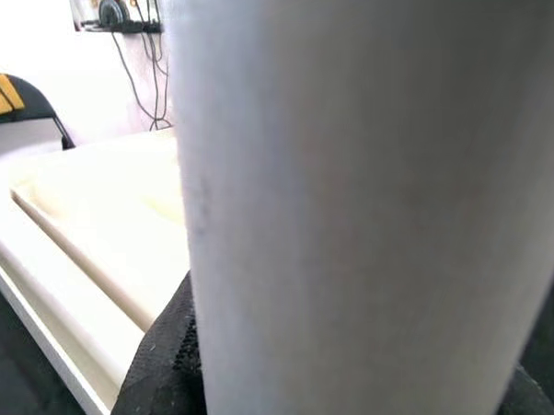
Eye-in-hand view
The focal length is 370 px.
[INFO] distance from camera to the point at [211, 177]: 2 inches
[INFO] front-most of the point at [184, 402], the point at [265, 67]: the point at [265, 67]
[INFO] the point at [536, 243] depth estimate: 2 inches
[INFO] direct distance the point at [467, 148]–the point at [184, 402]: 2 inches
